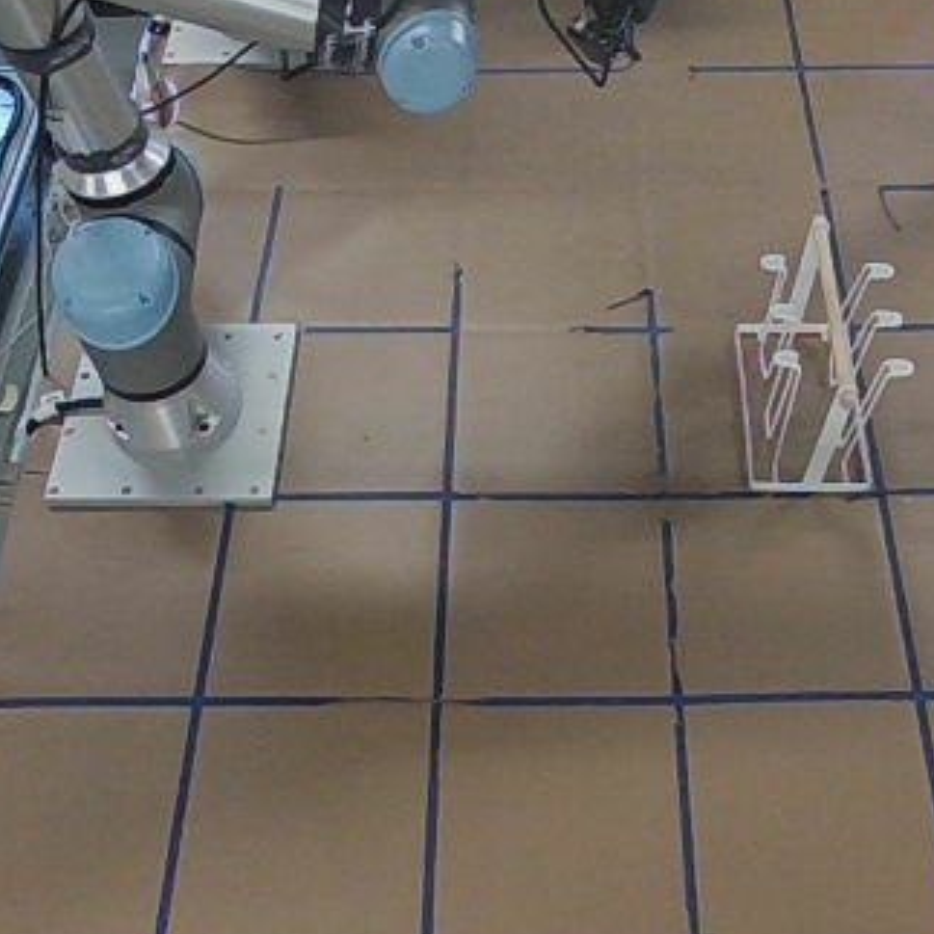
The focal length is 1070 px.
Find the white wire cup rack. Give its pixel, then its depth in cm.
(808, 403), 122.8 cm
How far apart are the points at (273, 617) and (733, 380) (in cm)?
58.8
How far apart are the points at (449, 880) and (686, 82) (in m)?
1.144
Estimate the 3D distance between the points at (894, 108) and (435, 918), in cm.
123.3
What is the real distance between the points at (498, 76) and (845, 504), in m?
0.825
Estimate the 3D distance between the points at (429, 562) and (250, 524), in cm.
20.4
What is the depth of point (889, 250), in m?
1.355
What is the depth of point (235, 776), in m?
1.028
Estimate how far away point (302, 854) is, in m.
0.988
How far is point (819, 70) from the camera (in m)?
1.528
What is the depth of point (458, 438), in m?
1.219
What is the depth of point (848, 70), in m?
1.526
